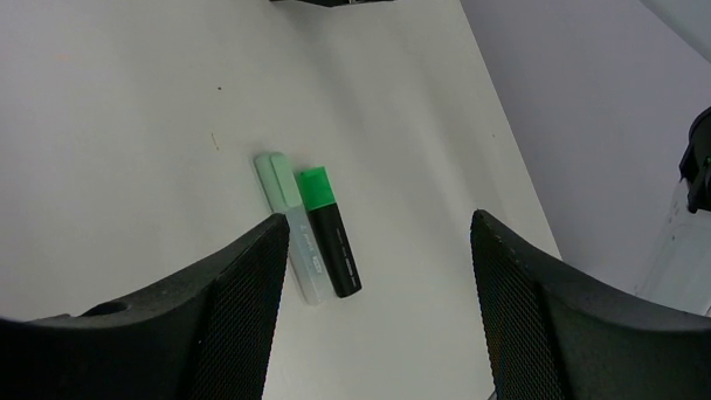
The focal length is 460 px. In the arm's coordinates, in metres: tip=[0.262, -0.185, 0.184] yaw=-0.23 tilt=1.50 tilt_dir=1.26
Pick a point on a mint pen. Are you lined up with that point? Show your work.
Mint pen: at (274, 165)
Where the gripper would land if lowered straight down: (143, 319)
Offset right in the picture ≈ 0.058 m
Offset up in the picture ≈ 0.121 m
Picture right, in the arm's axes = (cos(yaw), sin(yaw)) = (cos(-0.23), sin(-0.23)) = (0.974, -0.228)
Picture up, in the arm's axes = (-sin(yaw), cos(yaw)) = (0.228, 0.974)
Move = offset right * picture right + offset up * picture up = 0.058 * (0.974, -0.228) + 0.121 * (0.228, 0.974) = (0.084, 0.105) m
Target = tip + move = (0.262, -0.185) + (0.084, 0.105) = (0.346, -0.080) m
Length of the move = sqrt(0.084^2 + 0.105^2) = 0.134 m
Lined up (within 0.02 m)? 0.134 >= 0.02, so no
